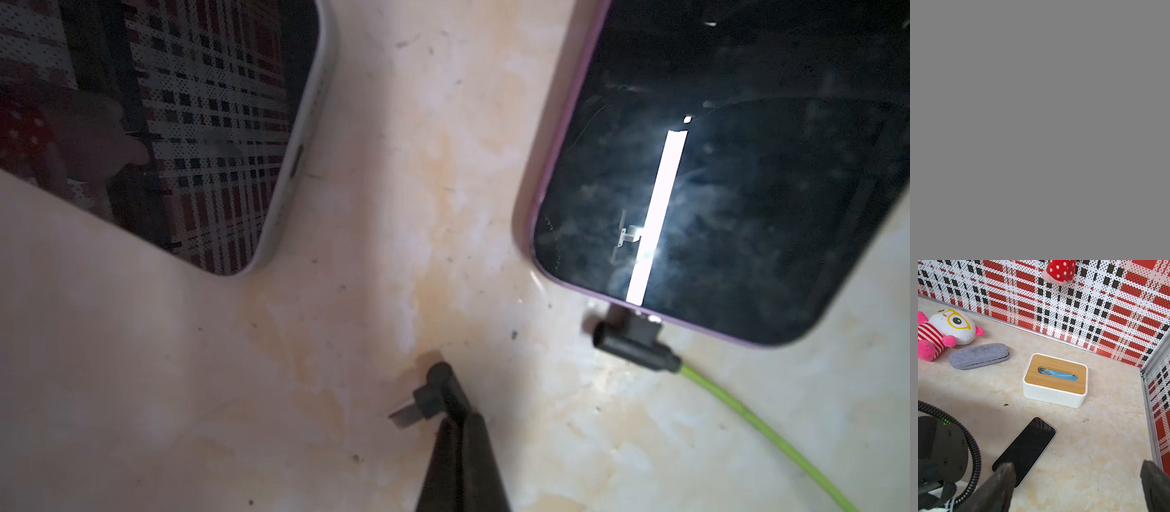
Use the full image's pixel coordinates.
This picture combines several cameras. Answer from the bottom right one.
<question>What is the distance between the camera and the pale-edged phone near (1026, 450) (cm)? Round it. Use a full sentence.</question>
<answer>The camera sees the pale-edged phone near (1026, 450) at a depth of 38 centimetres.</answer>
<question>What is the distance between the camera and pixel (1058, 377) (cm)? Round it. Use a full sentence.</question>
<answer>The camera sees pixel (1058, 377) at a depth of 46 centimetres.</answer>
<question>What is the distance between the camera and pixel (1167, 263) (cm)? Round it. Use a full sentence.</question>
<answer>The camera sees pixel (1167, 263) at a depth of 39 centimetres.</answer>
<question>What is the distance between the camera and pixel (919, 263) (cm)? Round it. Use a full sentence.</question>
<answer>The camera sees pixel (919, 263) at a depth of 69 centimetres.</answer>
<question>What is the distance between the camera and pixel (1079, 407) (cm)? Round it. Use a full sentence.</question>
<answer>The camera sees pixel (1079, 407) at a depth of 47 centimetres.</answer>
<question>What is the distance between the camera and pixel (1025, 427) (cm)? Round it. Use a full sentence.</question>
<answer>The camera sees pixel (1025, 427) at a depth of 43 centimetres.</answer>
